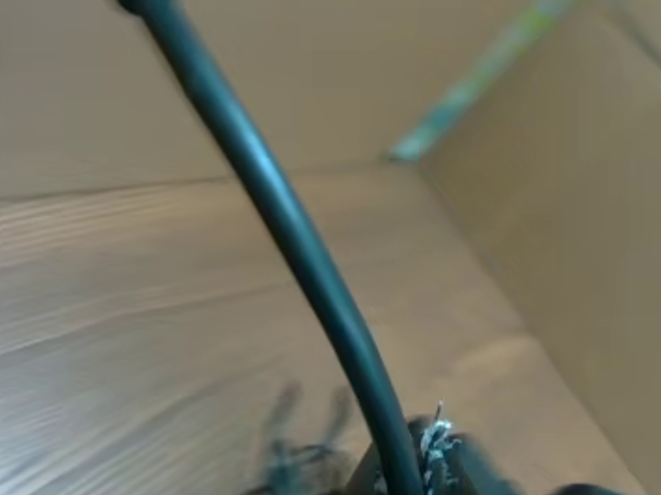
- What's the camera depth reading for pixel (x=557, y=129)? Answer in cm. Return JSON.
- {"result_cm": 94.9}
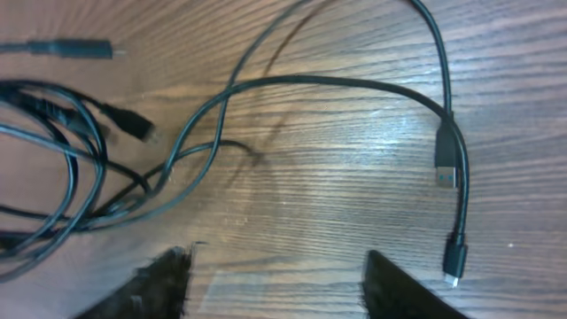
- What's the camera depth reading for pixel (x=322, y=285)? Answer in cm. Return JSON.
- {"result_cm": 23.8}
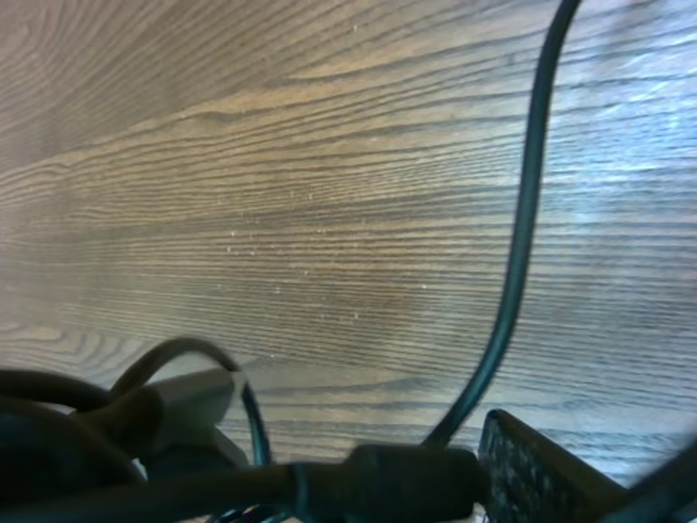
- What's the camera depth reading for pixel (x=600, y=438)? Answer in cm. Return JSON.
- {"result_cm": 20.4}
